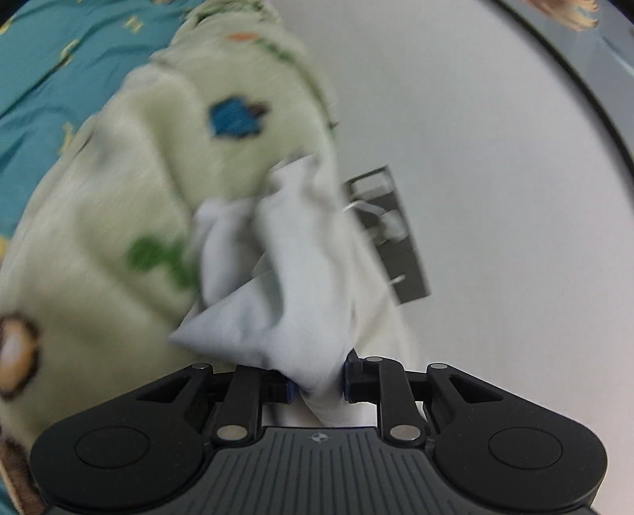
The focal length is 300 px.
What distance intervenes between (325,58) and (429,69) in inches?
11.40

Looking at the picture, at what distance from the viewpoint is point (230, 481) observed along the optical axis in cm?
4.3

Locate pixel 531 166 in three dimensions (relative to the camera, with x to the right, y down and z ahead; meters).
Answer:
(0.410, -0.212, 0.430)

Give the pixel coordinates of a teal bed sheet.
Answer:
[36,91]

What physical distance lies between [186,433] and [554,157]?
2.186 ft

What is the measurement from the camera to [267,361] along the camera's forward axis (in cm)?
9.6

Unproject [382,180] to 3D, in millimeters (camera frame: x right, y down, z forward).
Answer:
(121, -185, 539)

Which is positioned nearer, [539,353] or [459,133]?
[539,353]

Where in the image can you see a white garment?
(285, 277)

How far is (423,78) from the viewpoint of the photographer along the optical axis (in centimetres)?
52.8

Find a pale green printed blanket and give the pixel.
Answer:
[119,198]

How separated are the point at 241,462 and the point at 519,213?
0.569 m

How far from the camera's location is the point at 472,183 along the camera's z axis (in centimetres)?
48.2

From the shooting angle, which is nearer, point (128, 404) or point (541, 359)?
point (128, 404)

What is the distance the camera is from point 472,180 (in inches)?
18.95

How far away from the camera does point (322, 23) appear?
0.658 metres

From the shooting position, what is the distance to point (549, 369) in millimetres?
393

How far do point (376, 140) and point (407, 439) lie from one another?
1.995ft

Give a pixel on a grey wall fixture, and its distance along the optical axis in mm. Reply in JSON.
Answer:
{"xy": [392, 238], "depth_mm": 533}

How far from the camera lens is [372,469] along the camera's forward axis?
0.156 ft
